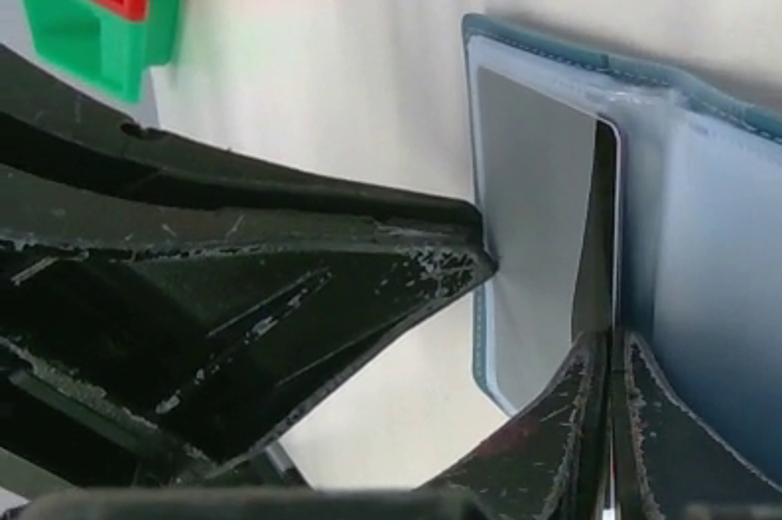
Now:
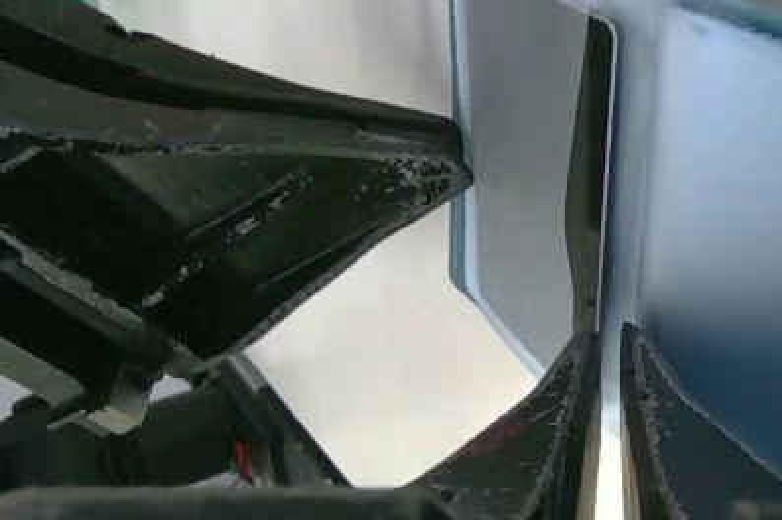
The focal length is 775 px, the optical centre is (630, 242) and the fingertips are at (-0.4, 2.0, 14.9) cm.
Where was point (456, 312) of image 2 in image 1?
[476, 409]
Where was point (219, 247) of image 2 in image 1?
[237, 347]
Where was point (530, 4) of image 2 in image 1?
[545, 107]
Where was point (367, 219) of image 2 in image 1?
[387, 313]
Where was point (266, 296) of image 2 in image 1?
[285, 394]
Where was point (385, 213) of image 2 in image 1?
[405, 306]
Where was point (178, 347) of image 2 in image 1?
[193, 452]
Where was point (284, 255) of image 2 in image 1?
[304, 350]
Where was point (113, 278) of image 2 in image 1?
[127, 385]
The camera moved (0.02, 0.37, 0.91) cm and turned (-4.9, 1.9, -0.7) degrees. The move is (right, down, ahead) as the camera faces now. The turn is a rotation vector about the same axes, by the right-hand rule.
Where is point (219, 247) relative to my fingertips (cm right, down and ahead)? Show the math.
In image 1: (237, 347)
Lens distortion: too large to triangulate
Depth ≈ 18.1 cm
Right of the camera = (x - centre x) * depth / focal length = (219 - 630) * 18.1 / 775 = -9.6 cm
Down from the camera = (y - centre y) * depth / focal length = (247 - 242) * 18.1 / 775 = 0.1 cm
Offset = (right, down, depth) - fingertips = (-9.6, 0.1, 18.1) - (-0.4, 2.0, 14.9) = (-9.2, -1.9, 3.2) cm
Between the fingers? no
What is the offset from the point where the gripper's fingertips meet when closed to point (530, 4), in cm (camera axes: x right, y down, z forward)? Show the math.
In image 1: (545, 107)
Lens distortion: small
Without the rotation = (545, 107) rotated by (4.9, -1.9, 0.7) degrees = (519, 36)
Parallax in y = 36 - 4 = 32 px
Pixels from centre = 36 - 242 = -206 px
Depth = (focal length * move down - pixels from centre * move ahead) / parallax = (775 * 0.37 - (-206) * 0.91) / 32 = (286.75 - (-187.46)) / 32 = 474.21 / 32 = 14.8 cm
Right of the camera = (x - centre x) * depth / focal length = (530 - 630) * 14.8 / 775 = -1.9 cm
Down from the camera = (y - centre y) * depth / focal length = (4 - 242) * 14.8 / 775 = -4.5 cm
Offset = (right, down, depth) - fingertips = (-1.9, -4.5, 14.8) - (-0.4, 2.0, 14.9) = (-1.5, -6.5, -0.1) cm
Between the fingers? no
